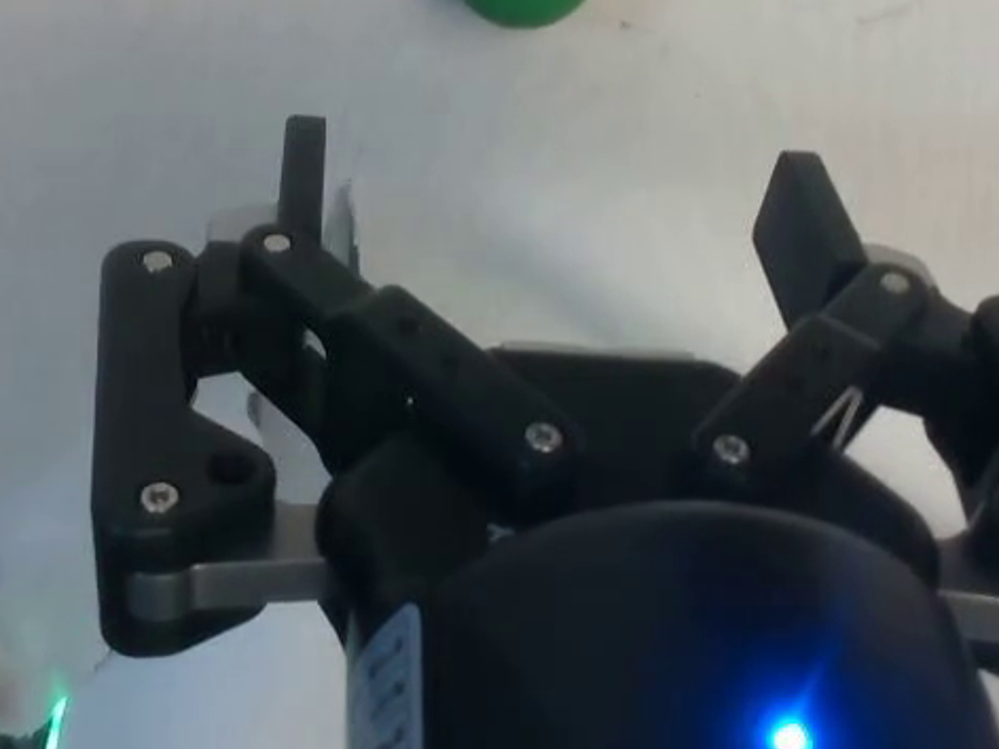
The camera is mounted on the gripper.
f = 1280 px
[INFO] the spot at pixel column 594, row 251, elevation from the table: 0.0 in.
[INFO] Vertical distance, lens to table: 14.0 in.
